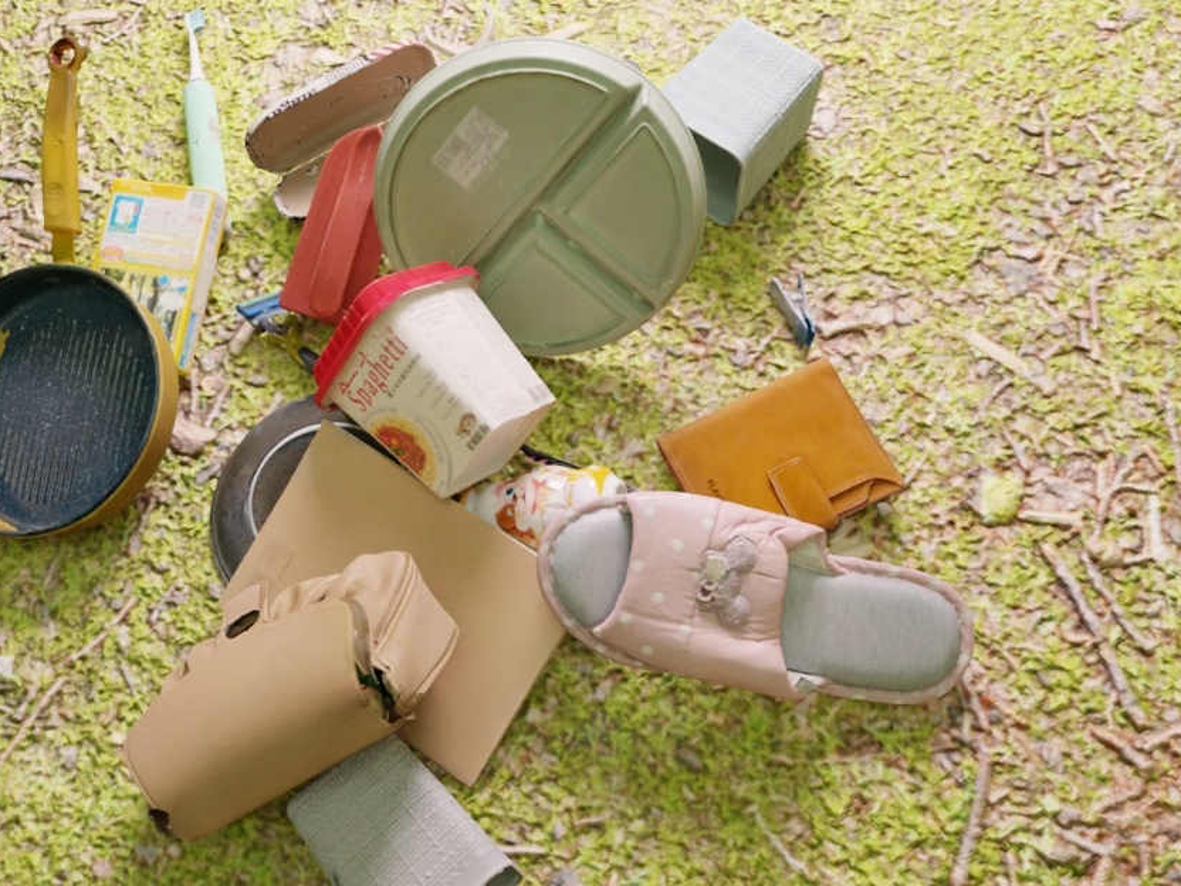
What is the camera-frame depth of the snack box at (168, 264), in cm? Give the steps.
Edge pixels: (220, 195), (179, 369)
Actual size parallel to the image plane: about 13.4 cm
Size in the image = sqrt((220 - 179)^2 + (369 - 195)^2) = 179 px
Focal length: about 1300 px
Distance from the camera = focal length * actual size / size in the image = 1300 * 13.4 / 179 = 97.3 cm
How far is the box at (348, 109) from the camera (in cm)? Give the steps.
Edge pixels: (425, 45), (280, 212)
Actual size parallel to the image plane: about 16.9 cm
Size in the image = sqrt((425 - 280)^2 + (212 - 45)^2) = 221 px
Distance from the camera = focal length * actual size / size in the image = 1300 * 16.9 / 221 = 99.4 cm
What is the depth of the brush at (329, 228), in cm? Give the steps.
Edge pixels: (379, 125), (317, 319)
Actual size parallel to the image plane: about 14.7 cm
Size in the image = sqrt((379 - 317)^2 + (319 - 125)^2) = 204 px
Distance from the camera = focal length * actual size / size in the image = 1300 * 14.7 / 204 = 93.7 cm
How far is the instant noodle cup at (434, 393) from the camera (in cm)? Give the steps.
Edge pixels: (351, 303), (527, 439)
Actual size parallel to the image plane: about 14.6 cm
Size in the image = sqrt((527 - 351)^2 + (439 - 303)^2) = 222 px
Distance from the camera = focal length * actual size / size in the image = 1300 * 14.6 / 222 = 85.5 cm
